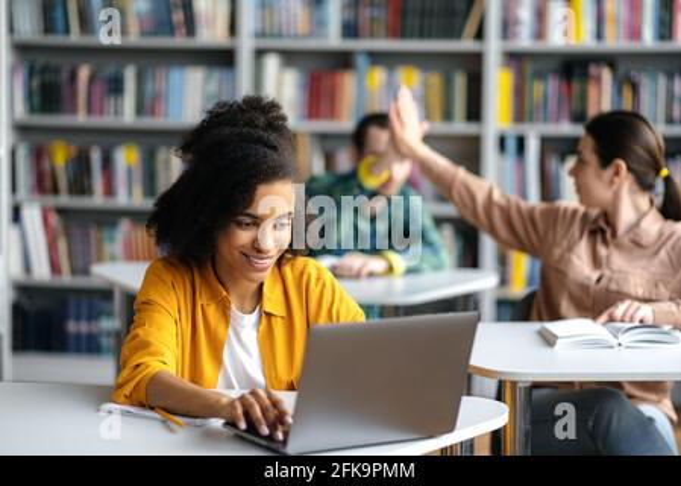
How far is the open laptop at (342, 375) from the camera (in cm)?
231.8
